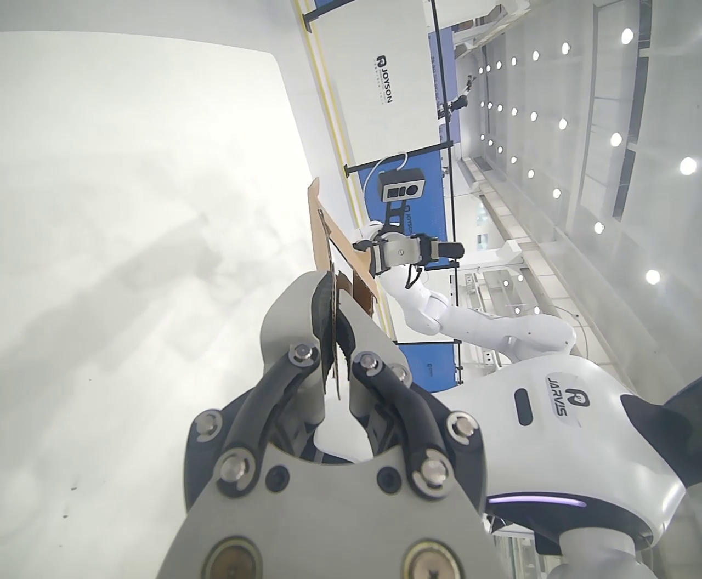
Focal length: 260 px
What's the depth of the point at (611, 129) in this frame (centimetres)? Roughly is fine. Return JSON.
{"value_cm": 373}
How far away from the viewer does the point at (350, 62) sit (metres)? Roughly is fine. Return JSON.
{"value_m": 2.45}
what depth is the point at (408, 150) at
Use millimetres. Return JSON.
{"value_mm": 2755}
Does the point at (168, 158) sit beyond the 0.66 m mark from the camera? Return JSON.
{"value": false}
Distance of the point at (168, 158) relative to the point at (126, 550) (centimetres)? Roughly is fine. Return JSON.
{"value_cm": 45}
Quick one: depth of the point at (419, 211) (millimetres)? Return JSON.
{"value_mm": 3120}
